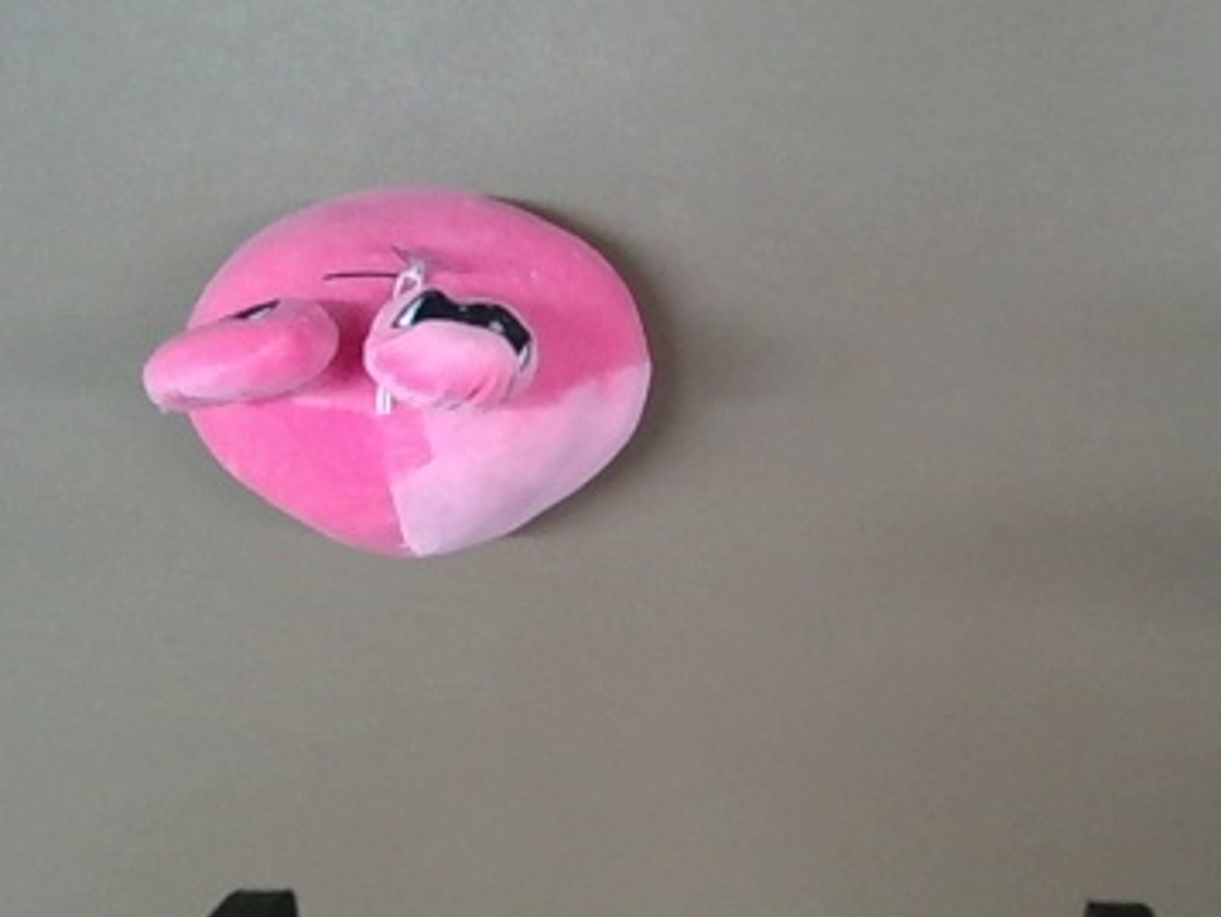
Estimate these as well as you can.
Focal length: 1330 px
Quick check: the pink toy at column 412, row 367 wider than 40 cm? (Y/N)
N
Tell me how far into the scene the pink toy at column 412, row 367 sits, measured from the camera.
About 42.9 cm
